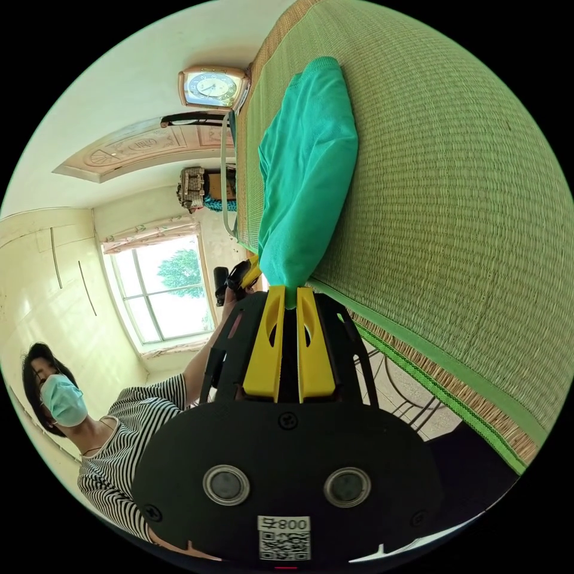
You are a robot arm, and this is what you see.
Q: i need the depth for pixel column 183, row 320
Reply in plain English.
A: The depth is 325 cm.
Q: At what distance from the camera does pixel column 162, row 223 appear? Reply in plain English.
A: Estimated at 220 cm.
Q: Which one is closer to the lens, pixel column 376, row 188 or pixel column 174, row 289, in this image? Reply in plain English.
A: Pixel column 376, row 188 is nearer the lens.
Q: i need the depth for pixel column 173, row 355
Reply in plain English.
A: Approximately 316 cm.
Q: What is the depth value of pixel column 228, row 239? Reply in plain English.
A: Maybe 285 cm.
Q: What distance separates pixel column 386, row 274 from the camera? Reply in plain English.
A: I'd estimate 15 cm.
